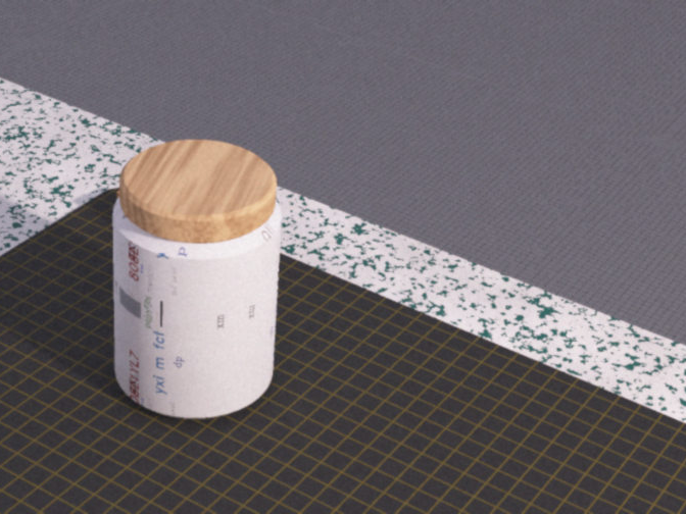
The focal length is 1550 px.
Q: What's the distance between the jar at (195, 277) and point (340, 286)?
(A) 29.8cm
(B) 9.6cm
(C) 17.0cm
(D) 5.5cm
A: (C)
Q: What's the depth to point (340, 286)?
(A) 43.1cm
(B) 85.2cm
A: (B)
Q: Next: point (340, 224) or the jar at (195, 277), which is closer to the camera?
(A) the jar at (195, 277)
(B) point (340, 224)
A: (A)
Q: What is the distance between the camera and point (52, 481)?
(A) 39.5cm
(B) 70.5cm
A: (B)
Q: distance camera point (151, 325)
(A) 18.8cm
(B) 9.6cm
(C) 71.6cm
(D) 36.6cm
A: (C)
